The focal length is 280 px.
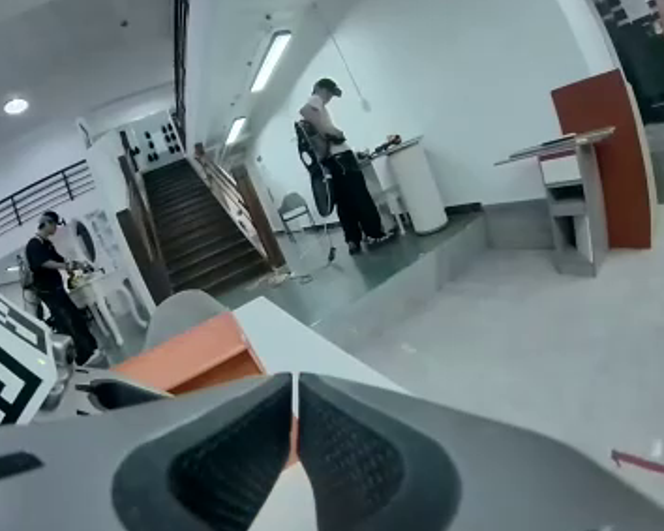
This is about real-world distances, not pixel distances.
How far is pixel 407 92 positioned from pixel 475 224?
4.232 feet

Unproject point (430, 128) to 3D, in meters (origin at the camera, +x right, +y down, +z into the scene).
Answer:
(0.885, -1.173, 2.266)

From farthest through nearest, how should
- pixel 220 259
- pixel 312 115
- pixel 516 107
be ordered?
pixel 220 259, pixel 312 115, pixel 516 107

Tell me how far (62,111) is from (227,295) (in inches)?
283.96

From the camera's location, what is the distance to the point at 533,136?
1620 millimetres

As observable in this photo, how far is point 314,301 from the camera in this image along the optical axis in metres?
1.993

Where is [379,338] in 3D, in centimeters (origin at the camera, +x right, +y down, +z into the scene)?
(30.9, 46.9, 181.0)

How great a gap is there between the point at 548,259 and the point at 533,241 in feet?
0.812

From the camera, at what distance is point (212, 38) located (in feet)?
6.915

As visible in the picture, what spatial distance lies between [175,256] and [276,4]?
3.564 metres

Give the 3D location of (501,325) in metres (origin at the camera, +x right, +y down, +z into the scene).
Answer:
(0.912, 0.331, 1.430)

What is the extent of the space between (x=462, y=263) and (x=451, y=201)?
2.196 feet

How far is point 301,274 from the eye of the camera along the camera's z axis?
2.719 m

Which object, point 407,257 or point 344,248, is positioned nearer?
point 407,257

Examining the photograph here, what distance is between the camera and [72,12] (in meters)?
2.673

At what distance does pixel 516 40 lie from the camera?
1342 millimetres

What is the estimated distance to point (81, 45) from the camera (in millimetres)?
3541

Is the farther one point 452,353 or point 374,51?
point 374,51

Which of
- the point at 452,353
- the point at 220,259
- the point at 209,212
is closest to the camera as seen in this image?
the point at 452,353

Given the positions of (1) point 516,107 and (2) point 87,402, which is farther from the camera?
(1) point 516,107

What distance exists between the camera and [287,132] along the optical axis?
14.166 ft

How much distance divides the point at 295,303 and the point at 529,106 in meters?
2.133

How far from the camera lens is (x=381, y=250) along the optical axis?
2.454m
